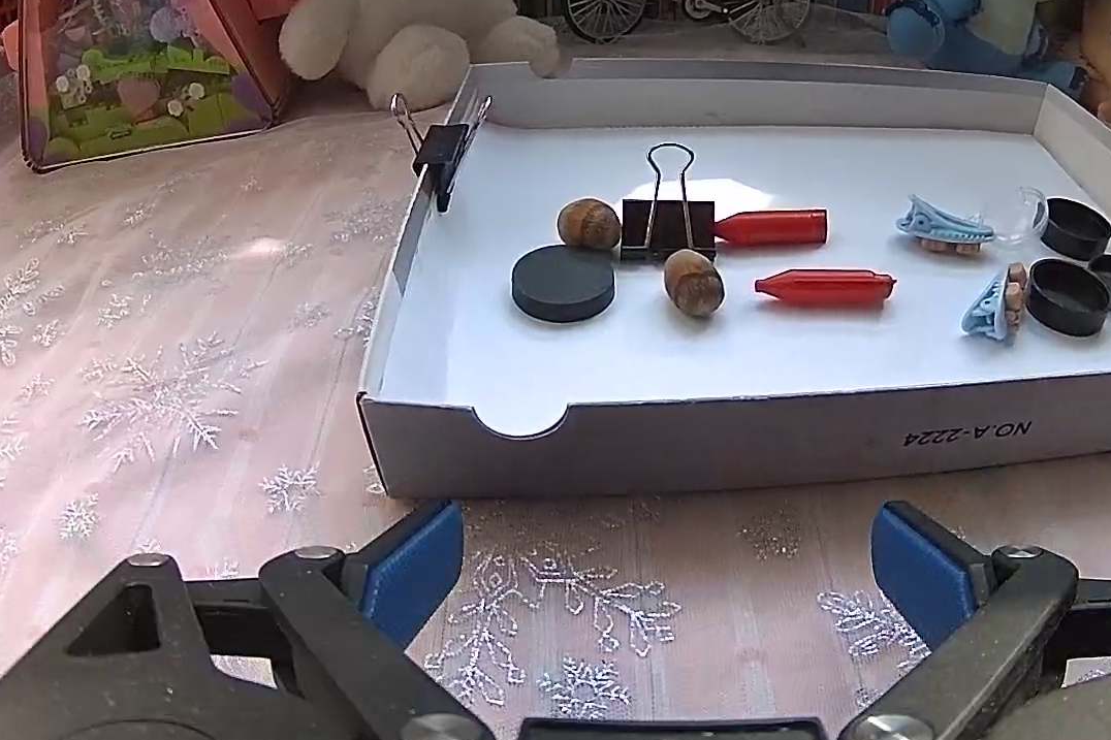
If a printer prints this photo starting from its bottom edge, which of the black disc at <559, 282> or the black binder clip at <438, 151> gets printed first?
[A] the black binder clip
[B] the black disc
B
Would someone who claims the shallow white box tray at <782, 132> lies right of the image centre be mistaken?
[A] no
[B] yes
A
